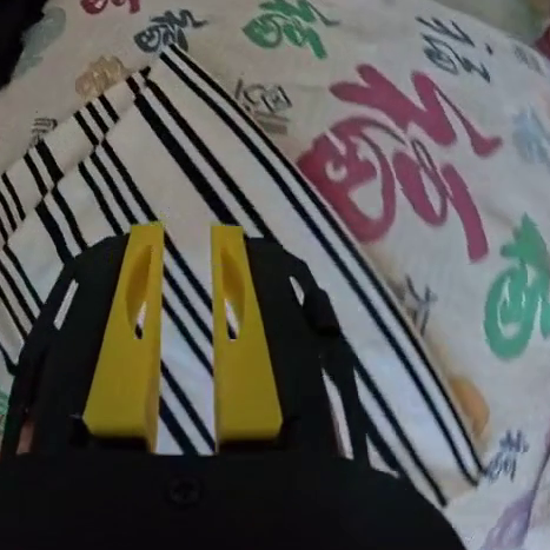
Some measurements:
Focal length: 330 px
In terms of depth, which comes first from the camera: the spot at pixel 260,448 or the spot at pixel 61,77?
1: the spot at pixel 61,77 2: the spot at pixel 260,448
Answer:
2: the spot at pixel 260,448
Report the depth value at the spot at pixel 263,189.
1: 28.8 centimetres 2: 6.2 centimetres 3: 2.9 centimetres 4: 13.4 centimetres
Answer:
1: 28.8 centimetres
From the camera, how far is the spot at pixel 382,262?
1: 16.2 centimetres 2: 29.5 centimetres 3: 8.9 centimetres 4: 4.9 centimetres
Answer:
2: 29.5 centimetres
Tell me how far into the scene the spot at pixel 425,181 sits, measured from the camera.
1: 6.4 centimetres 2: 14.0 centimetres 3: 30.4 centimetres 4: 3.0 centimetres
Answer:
3: 30.4 centimetres
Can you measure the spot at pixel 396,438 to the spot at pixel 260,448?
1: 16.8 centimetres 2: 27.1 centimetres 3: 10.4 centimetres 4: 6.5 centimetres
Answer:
2: 27.1 centimetres
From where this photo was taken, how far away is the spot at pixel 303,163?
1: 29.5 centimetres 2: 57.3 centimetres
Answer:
1: 29.5 centimetres
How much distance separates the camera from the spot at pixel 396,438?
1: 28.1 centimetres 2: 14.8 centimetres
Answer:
1: 28.1 centimetres
